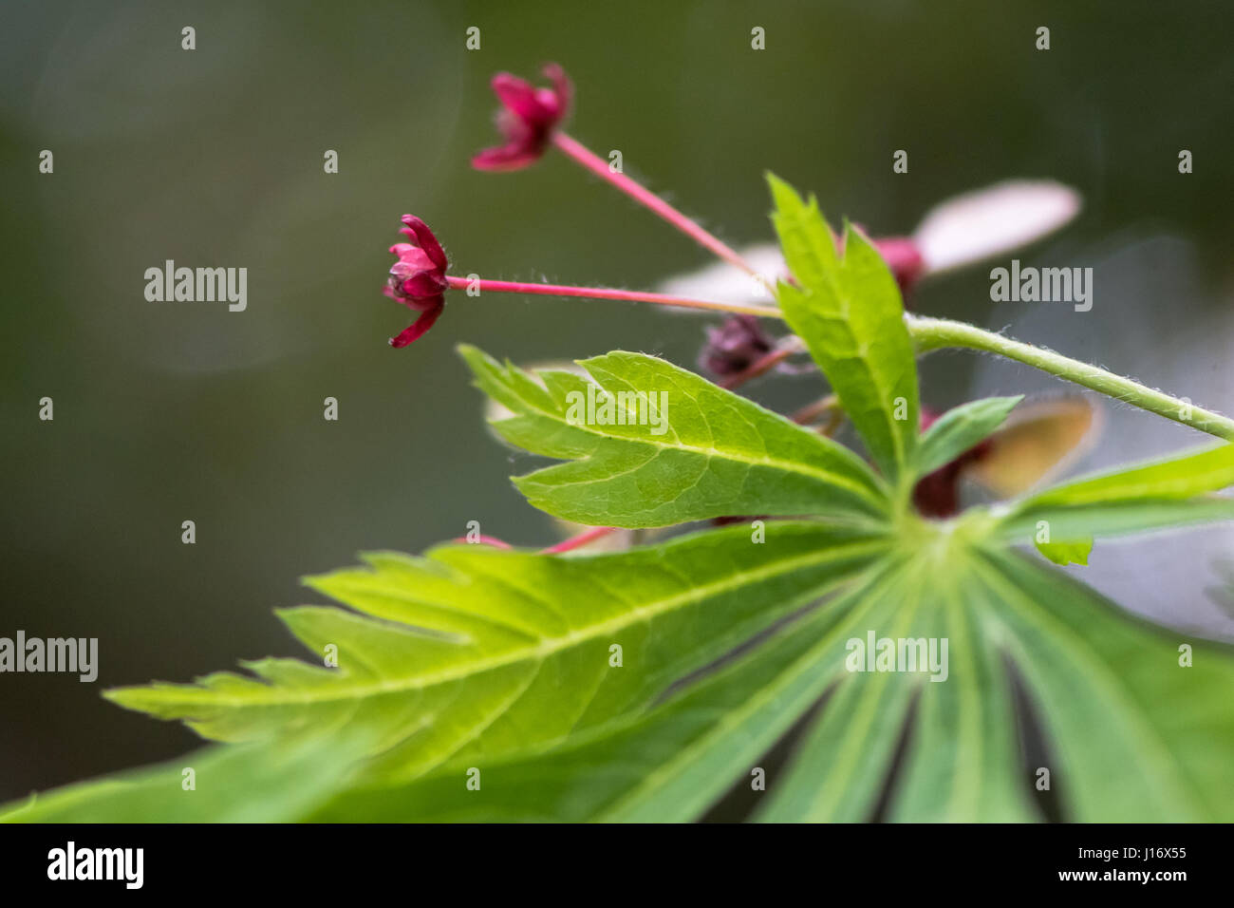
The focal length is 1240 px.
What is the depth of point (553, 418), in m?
0.091
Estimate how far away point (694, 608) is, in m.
0.092
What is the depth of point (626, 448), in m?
0.091
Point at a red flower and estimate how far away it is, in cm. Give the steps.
Pixel: (418, 278)
Edges: (416, 339), (419, 218)
Apparent size = √((419 − 416)² + (339 − 218)²) = 121 px
Actual size ≈ 1.0 cm
Depth = focal length × actual size / apparent size = 1240 × 1.0 / 121 = 10.2 cm
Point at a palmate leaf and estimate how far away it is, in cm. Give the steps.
Pixel: (509, 640)
Edges: (120, 702), (885, 547)
Apparent size = √((885 − 120)² + (702 − 547)²) = 781 px
Actual size ≈ 5.7 cm
Depth = focal length × actual size / apparent size = 1240 × 5.7 / 781 = 9.0 cm
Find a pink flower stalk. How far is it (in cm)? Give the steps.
Pixel: (433, 282)
Edges: (389, 278), (777, 312)
Apparent size = √((777 − 389)² + (312 − 278)²) = 389 px
Actual size ≈ 3.3 cm
Depth = focal length × actual size / apparent size = 1240 × 3.3 / 389 = 10.5 cm
